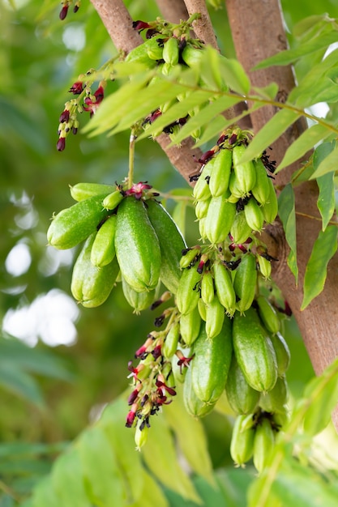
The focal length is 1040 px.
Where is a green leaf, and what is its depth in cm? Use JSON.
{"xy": [289, 225], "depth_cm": 65.1}
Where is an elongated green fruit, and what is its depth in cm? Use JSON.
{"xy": [137, 245], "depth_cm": 65.5}
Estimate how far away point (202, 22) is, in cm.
66.0
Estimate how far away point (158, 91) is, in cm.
57.4
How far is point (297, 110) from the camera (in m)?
0.604
